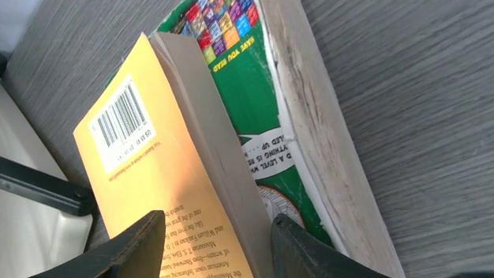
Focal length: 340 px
From fingertips to the yellow book, what's the distance? approximately 43 mm
